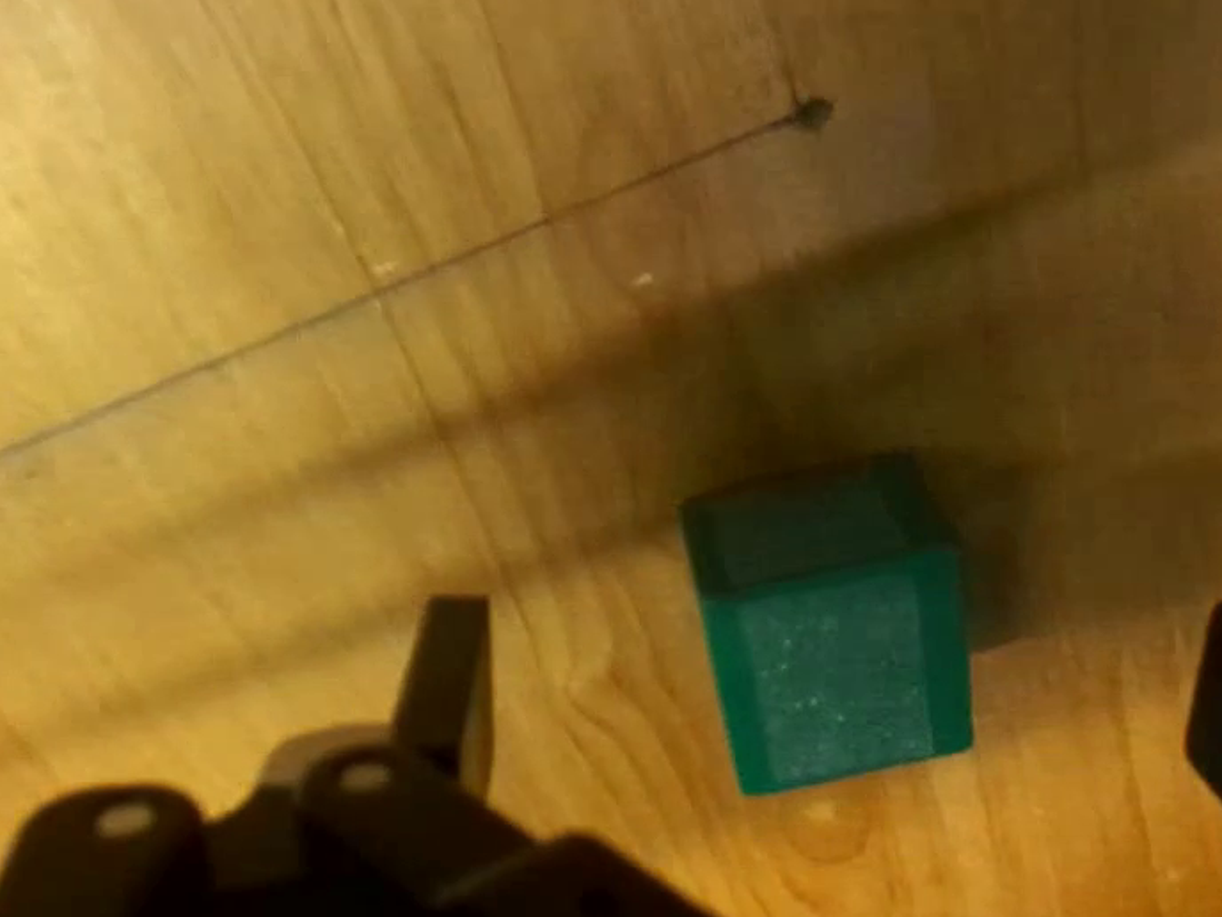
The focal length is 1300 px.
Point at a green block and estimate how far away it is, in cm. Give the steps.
Location: (828, 580)
Endpoints: (710, 649), (961, 595)
Span in the image = sqrt((961 - 710)**2 + (649 - 595)**2) = 257 px
Physical span ~ 3.7 cm
Depth = focal length * physical span / span in the image = 1300 * 3.7 / 257 = 18.7 cm
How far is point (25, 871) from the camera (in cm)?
9.9
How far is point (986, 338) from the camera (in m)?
0.220
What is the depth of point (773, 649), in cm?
18.8
